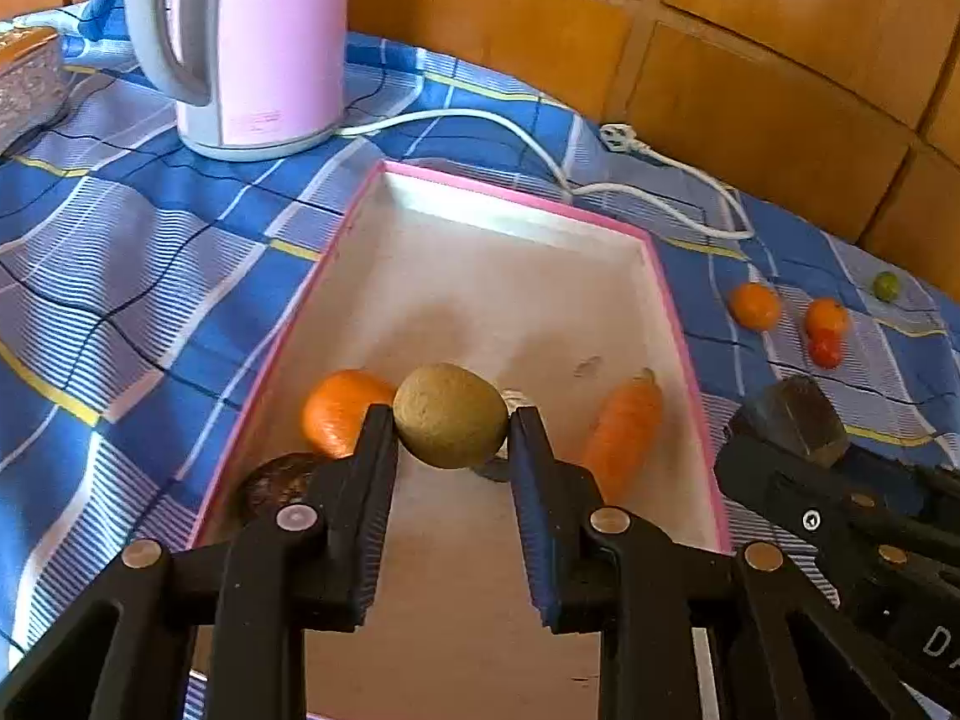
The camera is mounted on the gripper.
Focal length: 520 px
- Compare the tan round fruit seen at (451,417) with the carrot seen at (623,432): which one is closer to the camera? Answer in a sentence.
- The tan round fruit is closer to the camera.
- How wide is the tan round fruit seen at (451,417) from the gripper's point of view? Use inches. Tell me briefly.
- The tan round fruit seen at (451,417): about 1.0 inches.
